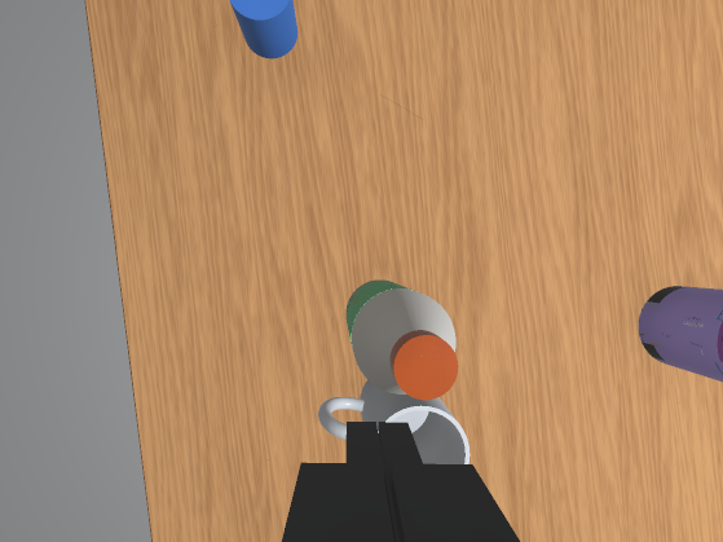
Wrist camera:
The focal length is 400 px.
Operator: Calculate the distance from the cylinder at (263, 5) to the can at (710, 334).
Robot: About 0.415 metres apart.
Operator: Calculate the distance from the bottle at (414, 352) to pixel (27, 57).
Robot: About 1.187 metres apart.
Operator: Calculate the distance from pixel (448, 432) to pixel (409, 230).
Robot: About 0.170 metres apart.
